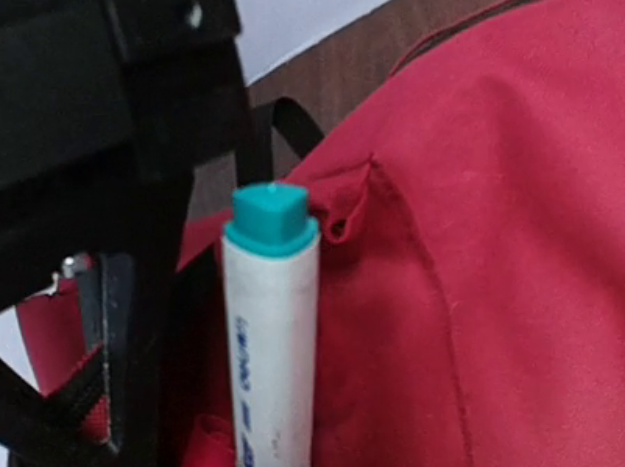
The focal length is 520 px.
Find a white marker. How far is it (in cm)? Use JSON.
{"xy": [271, 235], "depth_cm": 7.2}
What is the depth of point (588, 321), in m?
0.119
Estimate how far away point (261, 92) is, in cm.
46.6
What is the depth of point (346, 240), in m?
0.145
